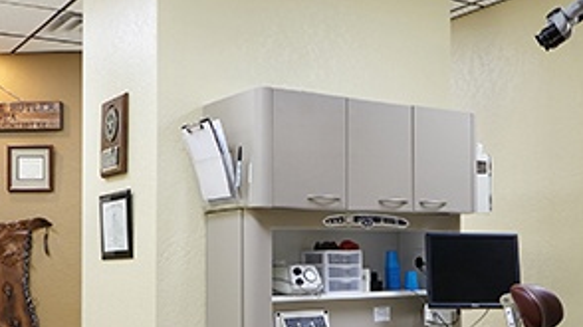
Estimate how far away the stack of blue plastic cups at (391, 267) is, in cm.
393.6
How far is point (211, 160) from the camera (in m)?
3.371
